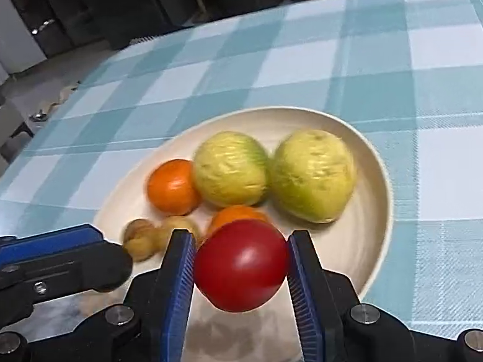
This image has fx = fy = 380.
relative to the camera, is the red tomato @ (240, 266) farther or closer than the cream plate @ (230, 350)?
closer
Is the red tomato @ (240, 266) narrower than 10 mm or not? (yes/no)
No
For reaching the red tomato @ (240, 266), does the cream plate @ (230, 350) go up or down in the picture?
up
